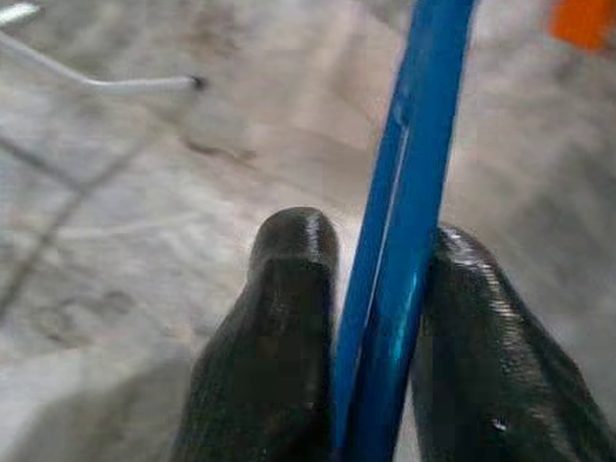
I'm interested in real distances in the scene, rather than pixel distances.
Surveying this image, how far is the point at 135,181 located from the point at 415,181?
91.4 cm

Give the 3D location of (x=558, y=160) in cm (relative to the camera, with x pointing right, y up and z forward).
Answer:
(44.8, 12.5, 98.6)

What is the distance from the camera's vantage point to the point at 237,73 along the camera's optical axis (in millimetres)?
1053

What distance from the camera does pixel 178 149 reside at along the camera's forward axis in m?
0.971

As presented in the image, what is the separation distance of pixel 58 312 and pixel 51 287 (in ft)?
0.140

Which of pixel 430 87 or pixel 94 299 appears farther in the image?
pixel 94 299

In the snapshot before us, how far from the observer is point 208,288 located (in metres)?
0.858

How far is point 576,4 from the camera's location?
2.998 ft

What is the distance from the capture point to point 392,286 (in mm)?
78

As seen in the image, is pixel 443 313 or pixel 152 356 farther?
pixel 152 356

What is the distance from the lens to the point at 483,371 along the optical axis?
0.062m

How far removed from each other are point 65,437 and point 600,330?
2.573ft

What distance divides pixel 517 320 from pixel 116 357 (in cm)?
82.7

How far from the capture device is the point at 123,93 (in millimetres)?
1035

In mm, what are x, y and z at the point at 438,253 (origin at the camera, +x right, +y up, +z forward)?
(18, -3, 78)

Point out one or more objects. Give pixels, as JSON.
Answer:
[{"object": "blue hanger", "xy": [422, 134]}]

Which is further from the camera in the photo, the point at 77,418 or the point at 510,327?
the point at 77,418

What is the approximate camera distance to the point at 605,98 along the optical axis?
3.464 ft
